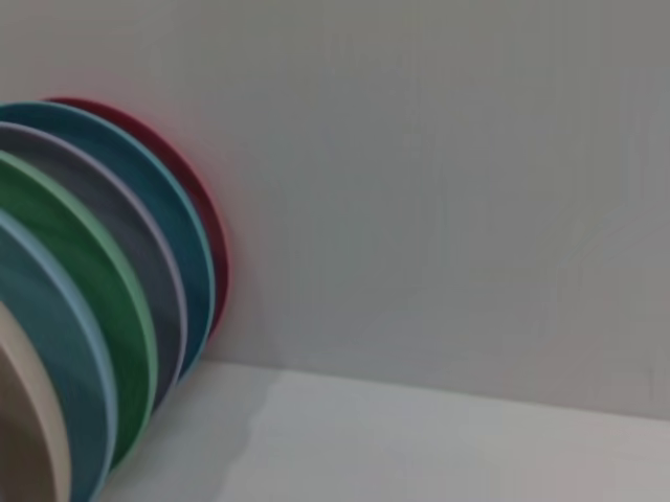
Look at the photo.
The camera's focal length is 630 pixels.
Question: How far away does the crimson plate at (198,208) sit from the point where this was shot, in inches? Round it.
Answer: The crimson plate at (198,208) sits about 15 inches away.

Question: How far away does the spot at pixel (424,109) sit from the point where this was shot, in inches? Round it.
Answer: The spot at pixel (424,109) sits about 13 inches away.

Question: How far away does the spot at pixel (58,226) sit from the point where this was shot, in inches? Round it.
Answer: The spot at pixel (58,226) sits about 11 inches away.

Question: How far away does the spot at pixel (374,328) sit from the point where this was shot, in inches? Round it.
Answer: The spot at pixel (374,328) sits about 15 inches away.

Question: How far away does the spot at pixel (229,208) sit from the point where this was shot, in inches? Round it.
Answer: The spot at pixel (229,208) sits about 15 inches away.

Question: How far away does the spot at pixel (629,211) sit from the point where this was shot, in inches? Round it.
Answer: The spot at pixel (629,211) sits about 13 inches away.

